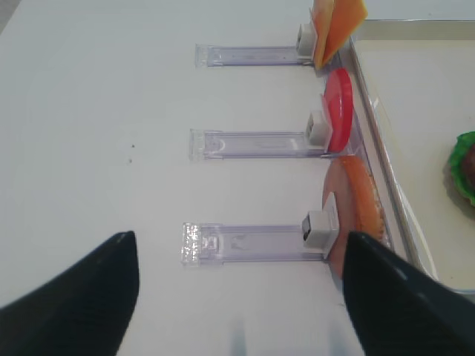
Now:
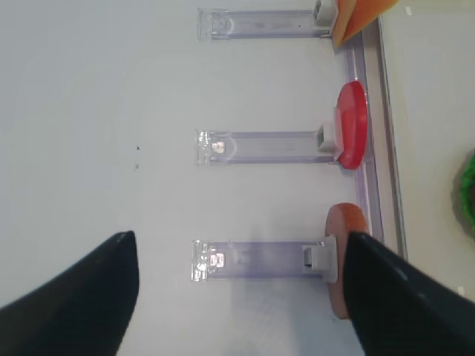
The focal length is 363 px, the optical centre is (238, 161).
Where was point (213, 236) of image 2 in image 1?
[203, 219]
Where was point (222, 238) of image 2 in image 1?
[215, 222]
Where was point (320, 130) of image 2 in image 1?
[310, 120]
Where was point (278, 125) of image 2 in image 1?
[269, 127]
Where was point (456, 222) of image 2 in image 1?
[454, 206]
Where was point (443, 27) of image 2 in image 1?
[408, 59]
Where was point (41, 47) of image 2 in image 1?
[52, 69]
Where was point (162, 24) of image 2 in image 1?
[163, 55]
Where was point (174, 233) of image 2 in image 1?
[164, 217]
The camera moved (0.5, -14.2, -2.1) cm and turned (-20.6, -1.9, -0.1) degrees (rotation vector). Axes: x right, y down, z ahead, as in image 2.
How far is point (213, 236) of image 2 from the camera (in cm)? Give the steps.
In image 1: (203, 219)
Lens distortion: small
Without the rotation = (203, 219) rotated by (20.6, 1.9, 0.1) degrees = (215, 87)
Parallax in y = 87 - 236 = -149 px
Pixels from centre = 87 - 161 = -74 px
Depth = (focal length * move down - pixels from centre * move ahead) / parallax = (363 * (-14.2) - (-74) * (-2.1)) / (-149) = (-5154.6 - 155.4) / (-149) = -5310 / (-149) = 35.6 cm
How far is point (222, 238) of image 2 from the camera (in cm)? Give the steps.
In image 1: (215, 222)
Lens distortion: small
Without the rotation = (215, 222) rotated by (20.6, 1.9, 0.1) degrees = (227, 90)
Parallax in y = 90 - 238 = -148 px
Pixels from centre = 90 - 161 = -71 px
Depth = (focal length * move down - pixels from centre * move ahead) / parallax = (363 * (-14.2) - (-71) * (-2.1)) / (-148) = (-5154.6 - 149.1) / (-148) = -5303.7 / (-148) = 35.8 cm
